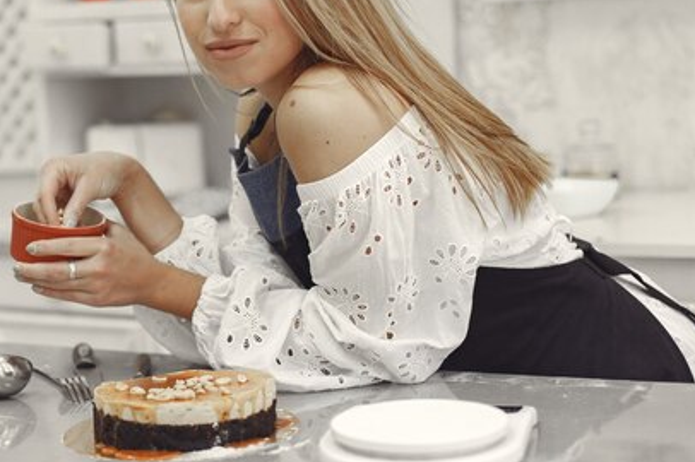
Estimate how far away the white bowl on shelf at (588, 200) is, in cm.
296.9
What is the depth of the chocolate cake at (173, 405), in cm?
139.3
